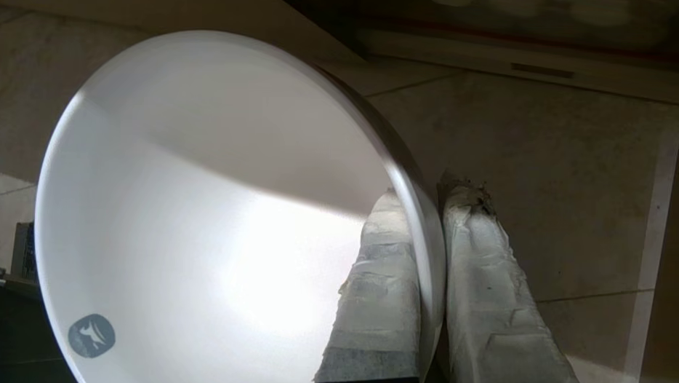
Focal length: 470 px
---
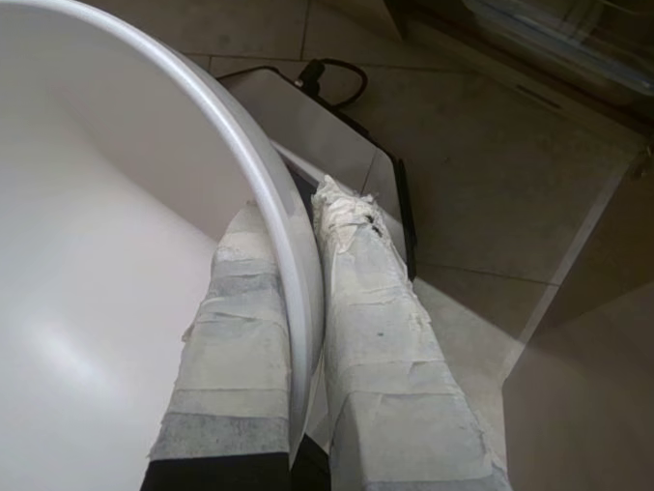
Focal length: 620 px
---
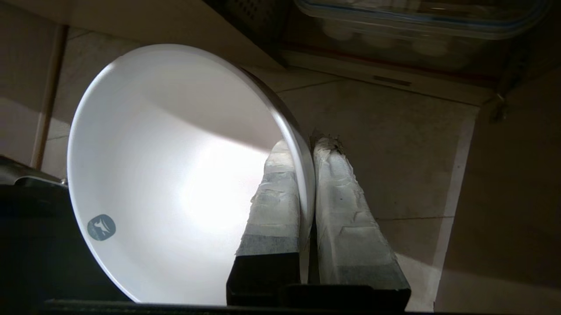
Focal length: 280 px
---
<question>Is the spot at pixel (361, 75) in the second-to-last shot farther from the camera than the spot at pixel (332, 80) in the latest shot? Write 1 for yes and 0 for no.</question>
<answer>1</answer>
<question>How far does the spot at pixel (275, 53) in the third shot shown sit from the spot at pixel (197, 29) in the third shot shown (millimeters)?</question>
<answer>158</answer>
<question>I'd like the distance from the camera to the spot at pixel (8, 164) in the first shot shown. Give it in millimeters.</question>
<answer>1002</answer>
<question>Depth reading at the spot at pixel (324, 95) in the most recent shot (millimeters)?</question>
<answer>667</answer>
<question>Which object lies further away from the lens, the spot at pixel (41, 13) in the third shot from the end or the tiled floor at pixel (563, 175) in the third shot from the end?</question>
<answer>spot at pixel (41, 13) in the third shot from the end</answer>
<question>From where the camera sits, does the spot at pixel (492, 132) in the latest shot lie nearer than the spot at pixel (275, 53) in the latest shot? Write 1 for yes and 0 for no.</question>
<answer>1</answer>
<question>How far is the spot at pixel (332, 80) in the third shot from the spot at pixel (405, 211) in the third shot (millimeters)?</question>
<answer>335</answer>
